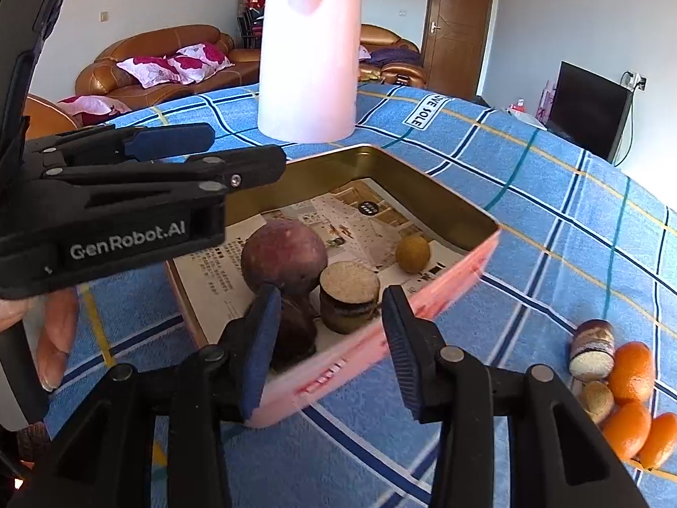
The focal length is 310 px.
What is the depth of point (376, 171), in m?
0.290
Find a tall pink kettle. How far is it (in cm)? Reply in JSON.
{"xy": [309, 58], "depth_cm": 33.3}
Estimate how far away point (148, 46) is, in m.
2.045
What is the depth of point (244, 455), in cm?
11.0
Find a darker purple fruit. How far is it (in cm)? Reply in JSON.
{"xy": [295, 333], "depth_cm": 14.1}
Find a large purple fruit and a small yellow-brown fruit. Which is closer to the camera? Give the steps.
Large purple fruit: pixel (283, 257), depth ≈ 16.0 cm
Small yellow-brown fruit: pixel (412, 253), depth ≈ 20.6 cm
Depths: 16.0 < 20.6
Answer: large purple fruit
